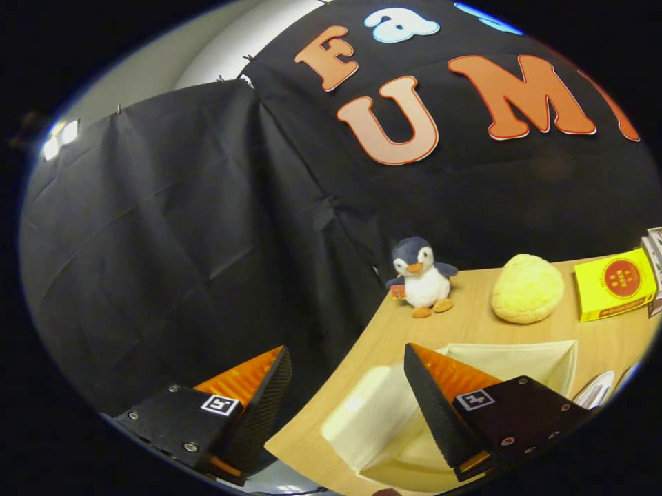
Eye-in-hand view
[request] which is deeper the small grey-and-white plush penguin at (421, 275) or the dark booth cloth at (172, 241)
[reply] the dark booth cloth
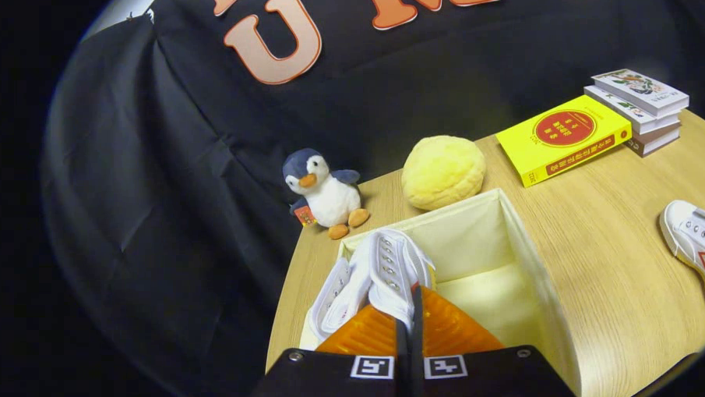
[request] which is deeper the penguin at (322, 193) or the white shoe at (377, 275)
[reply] the penguin
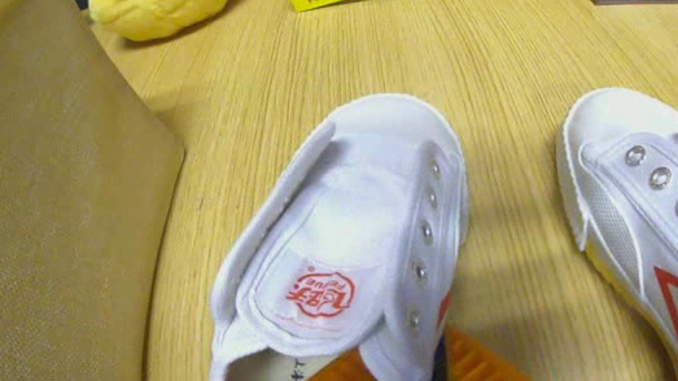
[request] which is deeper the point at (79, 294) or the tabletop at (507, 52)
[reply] the tabletop at (507, 52)
